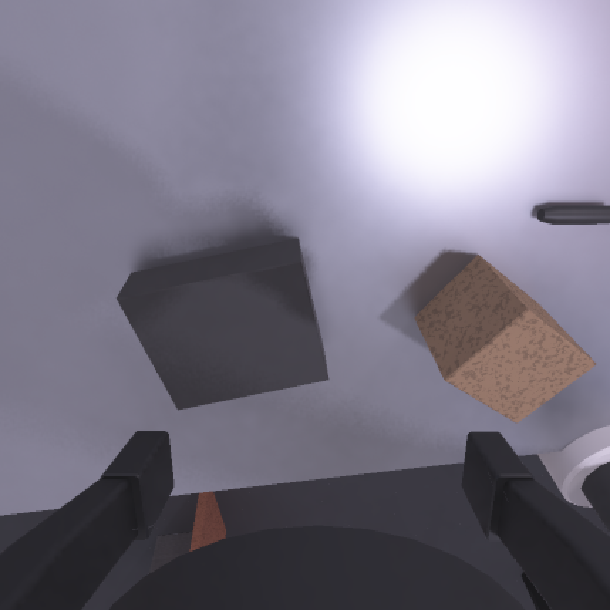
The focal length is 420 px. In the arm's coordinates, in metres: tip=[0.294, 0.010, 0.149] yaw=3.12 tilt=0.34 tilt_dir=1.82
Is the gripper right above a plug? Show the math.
Plug: at (593, 215)
Going straight down, the gripper lands at: (302, 310)
Error right in the image: about 0.155 m
Error up in the image: about 0.040 m
Image right, in the arm's axes = (cos(yaw), sin(yaw)) = (cos(3.12), sin(3.12)) = (-1.000, 0.022)
Image up, in the arm's axes = (-sin(yaw), cos(yaw)) = (-0.022, -1.000)
Move = error right * image right + error up * image up = 0.155 * (-1.000, 0.022) + 0.040 * (-0.022, -1.000) = (-0.156, -0.037) m
New position = tip + move = (0.294, 0.010) + (-0.156, -0.037) = (0.138, -0.027) m
Distance to move = sqrt((-0.156)^2 + (-0.037)^2) = 0.160 m
Lined up (within 0.02 m)? 0.160 >= 0.02, so no
